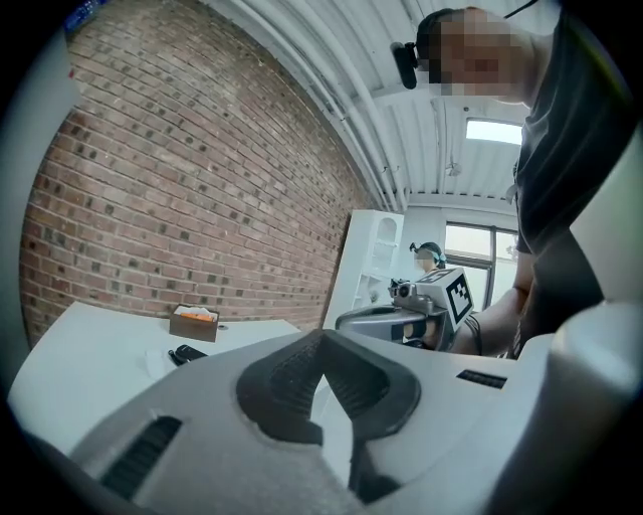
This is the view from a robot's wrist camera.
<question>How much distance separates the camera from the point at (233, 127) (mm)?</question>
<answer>Looking through the camera, the point at (233, 127) is about 615 mm away.</answer>
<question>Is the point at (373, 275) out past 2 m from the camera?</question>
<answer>No</answer>
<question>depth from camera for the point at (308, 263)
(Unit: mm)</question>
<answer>In this image, the depth of the point at (308, 263) is roughly 1287 mm.</answer>
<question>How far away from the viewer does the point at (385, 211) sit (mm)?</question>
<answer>The camera sees the point at (385, 211) at a depth of 2708 mm.</answer>
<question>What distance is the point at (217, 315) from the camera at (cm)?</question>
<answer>The distance from the camera to the point at (217, 315) is 60.2 cm.</answer>
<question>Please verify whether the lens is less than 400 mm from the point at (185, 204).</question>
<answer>No</answer>
